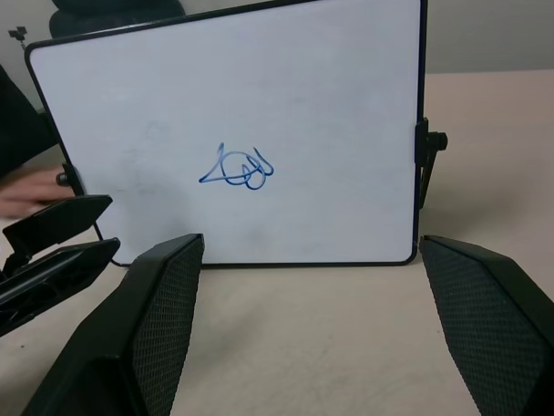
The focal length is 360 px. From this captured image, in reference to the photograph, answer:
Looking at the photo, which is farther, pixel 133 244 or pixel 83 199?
pixel 133 244

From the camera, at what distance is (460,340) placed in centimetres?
8.3

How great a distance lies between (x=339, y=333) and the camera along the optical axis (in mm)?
267

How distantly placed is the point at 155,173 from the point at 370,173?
174mm

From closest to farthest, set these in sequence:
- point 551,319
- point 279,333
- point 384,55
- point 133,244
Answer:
point 551,319
point 384,55
point 279,333
point 133,244

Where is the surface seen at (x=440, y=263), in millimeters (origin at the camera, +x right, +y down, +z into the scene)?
(42, 14, 93)

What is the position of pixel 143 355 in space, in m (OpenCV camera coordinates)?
(-0.023, 0.025, 0.061)

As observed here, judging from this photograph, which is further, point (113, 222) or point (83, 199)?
point (113, 222)

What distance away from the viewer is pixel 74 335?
0.201ft

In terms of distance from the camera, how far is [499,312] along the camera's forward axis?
0.226 ft

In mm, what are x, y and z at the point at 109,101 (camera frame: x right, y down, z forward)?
(-130, -82, 275)

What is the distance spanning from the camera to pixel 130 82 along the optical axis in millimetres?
266

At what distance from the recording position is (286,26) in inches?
9.06

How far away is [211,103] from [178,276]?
206mm

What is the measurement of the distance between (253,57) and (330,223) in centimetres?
14.0

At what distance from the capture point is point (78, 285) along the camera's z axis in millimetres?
202

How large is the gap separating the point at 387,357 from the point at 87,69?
301 mm

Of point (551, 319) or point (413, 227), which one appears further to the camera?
point (413, 227)

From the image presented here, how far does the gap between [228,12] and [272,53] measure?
0.039 metres

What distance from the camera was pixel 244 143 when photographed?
0.901 feet

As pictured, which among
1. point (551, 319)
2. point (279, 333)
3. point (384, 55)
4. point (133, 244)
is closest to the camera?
point (551, 319)

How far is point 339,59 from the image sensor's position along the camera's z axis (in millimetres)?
234

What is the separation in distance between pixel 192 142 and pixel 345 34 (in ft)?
0.446
